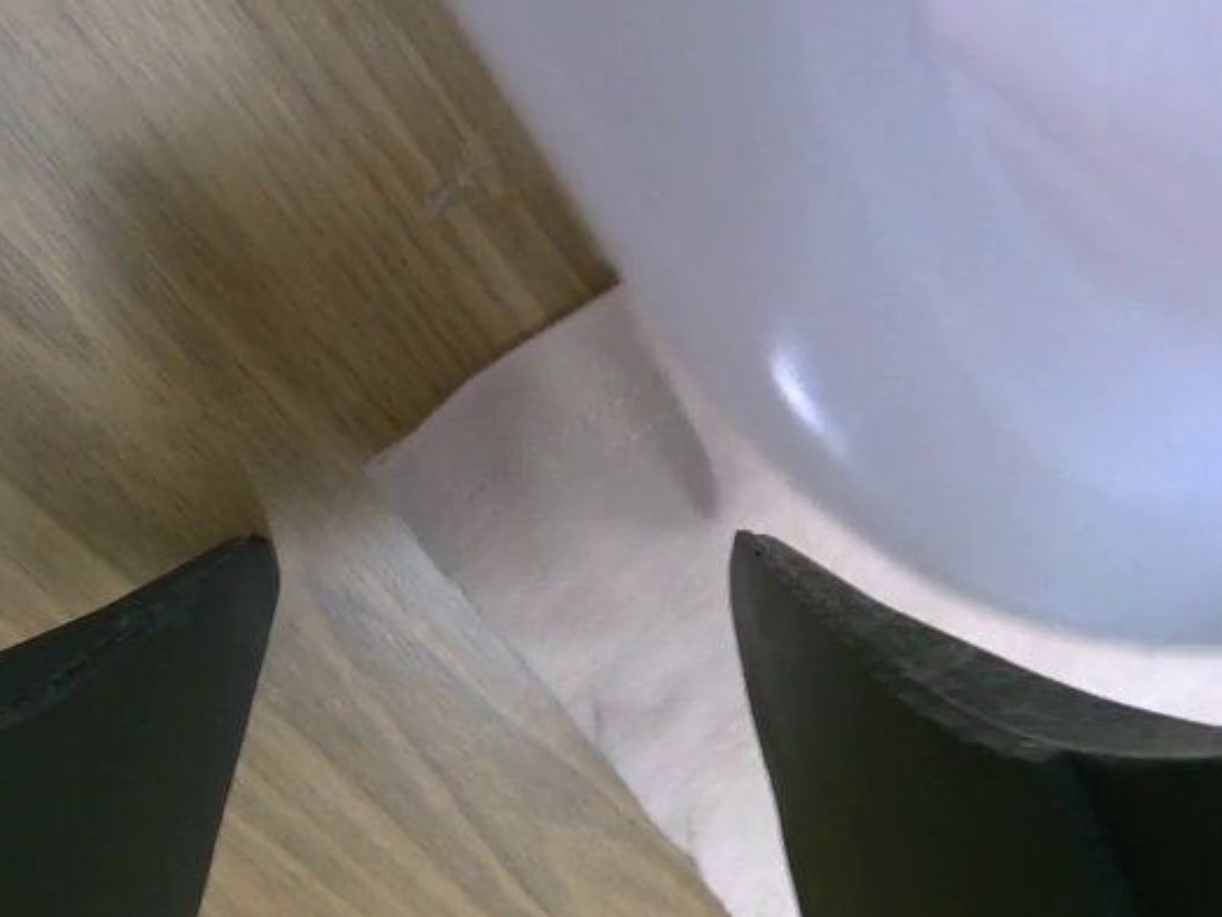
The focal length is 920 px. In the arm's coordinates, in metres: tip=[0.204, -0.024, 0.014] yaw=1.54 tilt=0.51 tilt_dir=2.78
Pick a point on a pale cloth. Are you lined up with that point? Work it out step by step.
Pale cloth: pixel (572, 488)
Going straight down, the gripper lands at: (493, 533)
Offset right in the picture ≈ 0.014 m
Offset up in the picture ≈ 0.007 m
Picture right, in the arm's axes = (cos(yaw), sin(yaw)) = (cos(1.54), sin(1.54)) = (0.031, 1.000)
Picture up, in the arm's axes = (-sin(yaw), cos(yaw)) = (-1.000, 0.031)
Move = offset right · picture right + offset up · picture up = 0.014 · (0.031, 1.000) + 0.007 · (-1.000, 0.031) = (-0.007, 0.014) m
Goal = tip + move = (0.204, -0.024) + (-0.007, 0.014) = (0.197, -0.010) m
Distance to move = √((-0.007)² + 0.014²) = 0.016 m
Lined up (within 0.02 m)? 0.016 < 0.02, so yes
